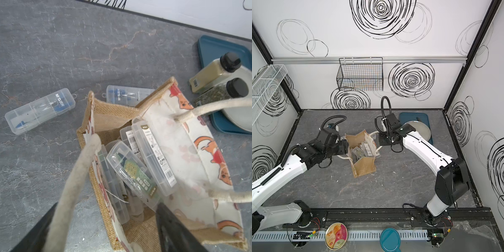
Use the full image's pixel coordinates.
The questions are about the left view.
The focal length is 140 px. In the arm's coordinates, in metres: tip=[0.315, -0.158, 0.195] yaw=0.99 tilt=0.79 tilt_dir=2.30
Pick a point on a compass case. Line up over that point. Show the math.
Compass case: pixel (40, 110)
Where the gripper would land: (85, 184)
Offset right in the picture ≈ -0.093 m
Offset up in the picture ≈ 0.128 m
Picture right, in the arm's axes = (cos(yaw), sin(yaw)) = (cos(0.99), sin(0.99)) = (0.549, 0.836)
Picture up, in the arm's axes = (-sin(yaw), cos(yaw)) = (-0.836, 0.549)
Move = offset right * picture right + offset up * picture up = -0.093 * (0.549, 0.836) + 0.128 * (-0.836, 0.549) = (-0.158, -0.007) m
Target = tip + move = (0.315, -0.158) + (-0.158, -0.007) = (0.157, -0.165) m
Distance to move = sqrt((-0.158)^2 + (-0.007)^2) = 0.158 m
Already lined up (within 0.02 m)? 0.158 >= 0.02, so no
